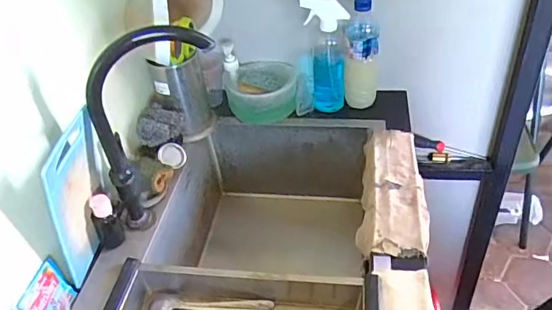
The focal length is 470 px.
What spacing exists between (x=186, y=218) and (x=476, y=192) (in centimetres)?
73.4

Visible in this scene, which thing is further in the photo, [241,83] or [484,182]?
[484,182]

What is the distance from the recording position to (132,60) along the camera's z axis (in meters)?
0.844

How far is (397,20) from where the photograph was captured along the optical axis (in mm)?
1029

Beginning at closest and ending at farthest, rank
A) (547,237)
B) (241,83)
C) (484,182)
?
1. (241,83)
2. (484,182)
3. (547,237)

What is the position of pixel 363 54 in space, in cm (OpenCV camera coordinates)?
(16.9, -19.5, 91.0)

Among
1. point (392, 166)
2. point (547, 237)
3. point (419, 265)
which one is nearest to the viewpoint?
point (419, 265)

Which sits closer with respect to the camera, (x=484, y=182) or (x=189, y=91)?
(x=189, y=91)

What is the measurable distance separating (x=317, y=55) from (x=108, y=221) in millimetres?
487

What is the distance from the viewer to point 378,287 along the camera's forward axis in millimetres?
658

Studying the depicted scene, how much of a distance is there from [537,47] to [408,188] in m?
0.466

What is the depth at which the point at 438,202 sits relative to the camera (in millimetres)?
1218

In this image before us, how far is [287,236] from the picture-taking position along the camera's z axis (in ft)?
3.414

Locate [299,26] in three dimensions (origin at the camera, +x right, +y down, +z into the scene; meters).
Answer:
(0.053, -0.295, 1.080)

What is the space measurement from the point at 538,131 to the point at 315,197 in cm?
146.7

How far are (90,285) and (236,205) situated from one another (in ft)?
1.508

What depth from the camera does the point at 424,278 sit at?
670mm

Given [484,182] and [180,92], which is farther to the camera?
[484,182]

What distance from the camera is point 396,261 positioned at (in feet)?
2.278

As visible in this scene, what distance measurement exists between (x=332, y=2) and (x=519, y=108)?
0.555 metres

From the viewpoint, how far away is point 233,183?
1.078 meters

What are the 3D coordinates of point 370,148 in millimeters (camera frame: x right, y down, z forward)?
(178, -13, 891)

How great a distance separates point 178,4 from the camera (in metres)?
0.835
